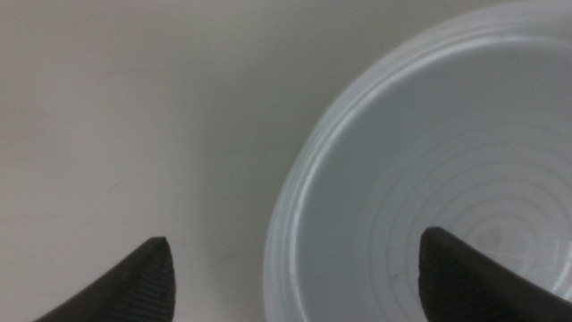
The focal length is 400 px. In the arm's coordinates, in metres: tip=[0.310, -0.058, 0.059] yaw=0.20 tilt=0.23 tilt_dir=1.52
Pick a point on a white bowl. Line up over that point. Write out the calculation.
White bowl: at (438, 148)
Where the gripper would land: (294, 223)
Gap right in the picture ≈ 0.054 m
Gap up in the picture ≈ 0.026 m
Picture right, in the arm's axes = (cos(yaw), sin(yaw)) = (cos(0.20), sin(0.20)) = (0.980, 0.199)
Picture up, in the arm's axes = (-sin(yaw), cos(yaw)) = (-0.199, 0.980)
Move = gap right × picture right + gap up × picture up = 0.054 × (0.980, 0.199) + 0.026 × (-0.199, 0.980) = (0.048, 0.036) m
Target = tip + move = (0.310, -0.058) + (0.048, 0.036) = (0.358, -0.022) m
Distance to move = √(0.048² + 0.036²) = 0.060 m
Lined up before the move (within 0.02 m)? 0.060 ≥ 0.02, so no
